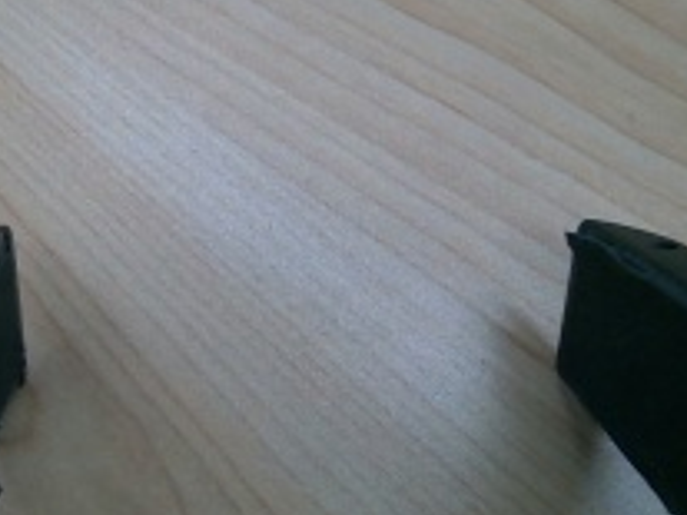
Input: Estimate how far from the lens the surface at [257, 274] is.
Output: About 4.3 in.
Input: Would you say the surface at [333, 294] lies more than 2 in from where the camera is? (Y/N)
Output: Y.
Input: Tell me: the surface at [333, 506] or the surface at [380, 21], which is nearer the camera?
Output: the surface at [333, 506]
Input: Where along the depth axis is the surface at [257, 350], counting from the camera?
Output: 4.1 in, roughly.
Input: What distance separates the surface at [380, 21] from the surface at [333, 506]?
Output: Approximately 3.4 in.
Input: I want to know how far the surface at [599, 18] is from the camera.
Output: That's 5.6 in.
